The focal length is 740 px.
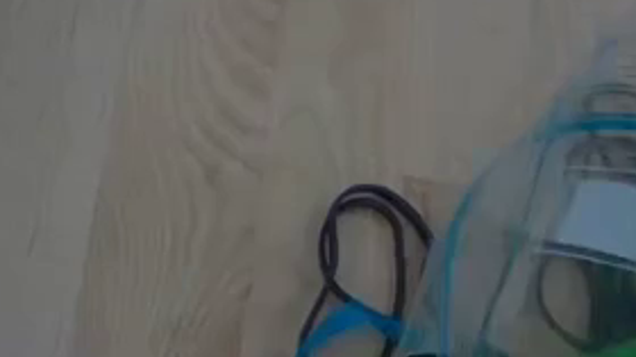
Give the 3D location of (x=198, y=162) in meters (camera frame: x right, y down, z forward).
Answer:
(-0.033, -0.004, 0.214)

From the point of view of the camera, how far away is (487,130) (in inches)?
9.42

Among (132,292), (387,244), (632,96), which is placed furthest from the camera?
(632,96)

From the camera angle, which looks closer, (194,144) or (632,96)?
(194,144)

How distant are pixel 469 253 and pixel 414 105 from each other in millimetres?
50

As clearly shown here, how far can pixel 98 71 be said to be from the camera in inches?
8.57

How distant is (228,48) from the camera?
22.9 centimetres

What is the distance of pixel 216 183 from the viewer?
213 millimetres

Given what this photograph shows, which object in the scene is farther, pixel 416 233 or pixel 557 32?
pixel 557 32

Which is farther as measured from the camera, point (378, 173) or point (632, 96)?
point (632, 96)

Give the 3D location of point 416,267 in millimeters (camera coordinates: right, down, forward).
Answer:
(29, 26, 216)

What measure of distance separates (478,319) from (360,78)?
8.3cm

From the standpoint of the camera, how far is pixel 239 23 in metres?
0.234

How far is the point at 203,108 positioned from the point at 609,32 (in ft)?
0.489

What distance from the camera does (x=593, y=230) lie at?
9.03 inches

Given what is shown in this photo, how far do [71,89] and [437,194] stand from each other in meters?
0.109

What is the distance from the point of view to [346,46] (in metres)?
0.239

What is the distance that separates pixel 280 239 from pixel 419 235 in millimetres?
42

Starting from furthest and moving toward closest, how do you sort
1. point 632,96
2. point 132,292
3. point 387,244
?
point 632,96
point 387,244
point 132,292

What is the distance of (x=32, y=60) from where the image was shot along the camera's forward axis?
21.5 centimetres

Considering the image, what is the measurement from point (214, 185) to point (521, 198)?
96 millimetres

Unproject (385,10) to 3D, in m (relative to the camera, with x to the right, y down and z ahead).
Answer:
(0.022, -0.054, 0.247)

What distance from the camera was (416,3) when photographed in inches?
9.90
